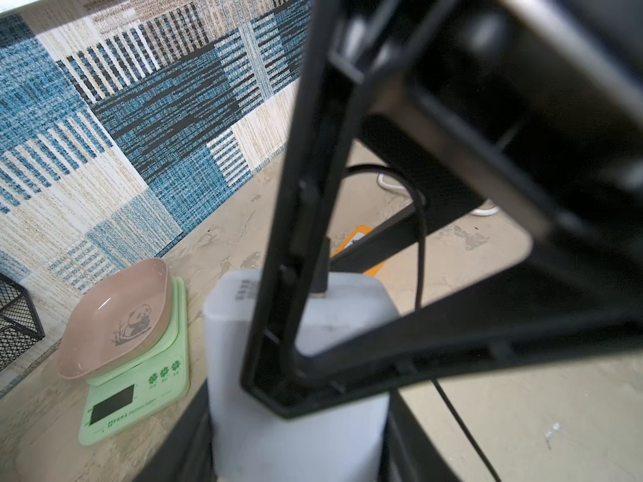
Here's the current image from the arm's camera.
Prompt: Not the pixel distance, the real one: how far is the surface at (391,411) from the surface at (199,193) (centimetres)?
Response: 57.7

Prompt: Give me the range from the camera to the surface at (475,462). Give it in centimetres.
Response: 22.5

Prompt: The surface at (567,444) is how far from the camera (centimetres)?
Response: 22.3

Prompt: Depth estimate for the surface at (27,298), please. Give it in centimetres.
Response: 36.7

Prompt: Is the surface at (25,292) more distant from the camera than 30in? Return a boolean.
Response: false

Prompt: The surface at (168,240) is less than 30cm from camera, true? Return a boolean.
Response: false

